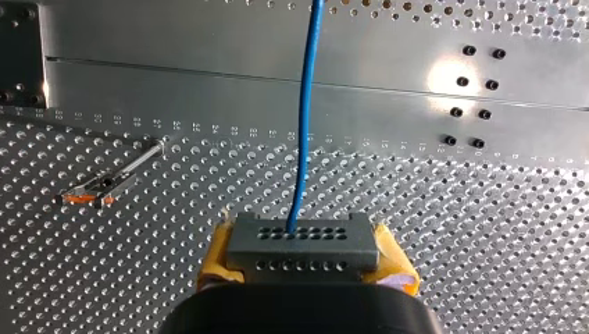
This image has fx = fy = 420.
[request] Please determine how far apart point (177, 48) and point (482, 110) are. Give it in centimeters. A rough figure will do. Just the number.
[reply] 31
[request] I'm wondering how far point (127, 121) is from point (200, 98). Give it in centimeters. A rough figure will do. Just the number.
[reply] 8
[request] Guess how far point (482, 110) is from the lens. Give it in centimeters. A rough figure will do. Just the number.
[reply] 43
[request] Is point (102, 202) or point (396, 103) the nearer one?
[reply] point (102, 202)
[request] need distance point (396, 103) to point (102, 202)
Give it in centimeters. A rough figure will do. Just the number.
[reply] 29
[request] Estimate depth: point (200, 98). Give it in centimeters. A rough figure will do. Just the number.
[reply] 43
[request] Give me the depth of point (127, 121). Give it in centimeters. A rough figure will do. Just the number.
[reply] 43
